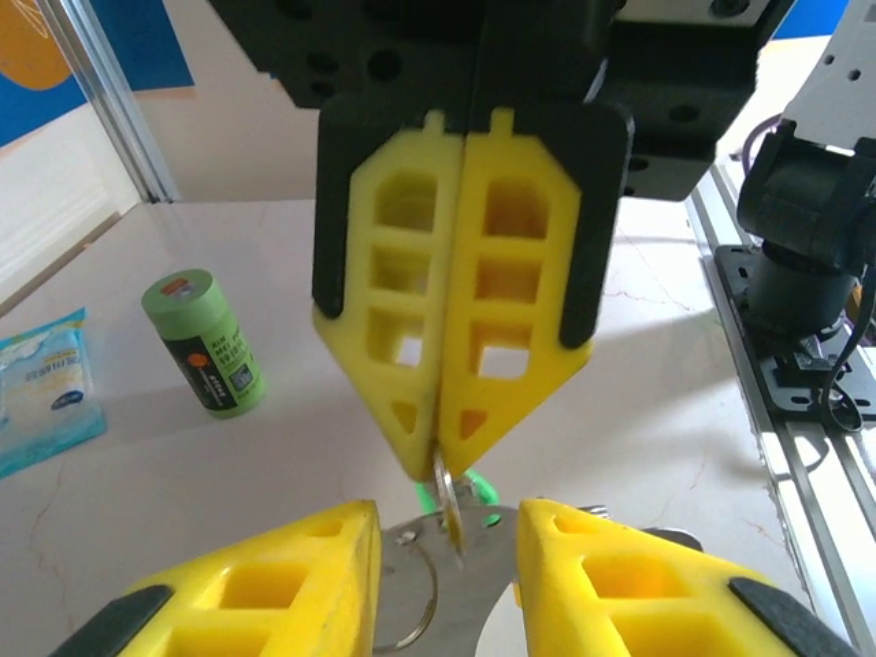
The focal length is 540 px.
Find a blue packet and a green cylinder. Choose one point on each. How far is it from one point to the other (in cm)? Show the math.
Blue packet: pixel (49, 409), depth ~ 43.0 cm
Green cylinder: pixel (189, 314), depth ~ 35.2 cm
Offset in the image plane ~ 16.8 cm
Depth offset = 43.0 - 35.2 = 7.8 cm
Straight-line distance = sqrt(offset in the image plane**2 + depth offset**2) = sqrt(16.8**2 + 7.8**2) = 18.5 cm
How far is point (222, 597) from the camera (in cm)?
6.6
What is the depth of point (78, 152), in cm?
69.7
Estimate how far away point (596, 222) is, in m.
0.09
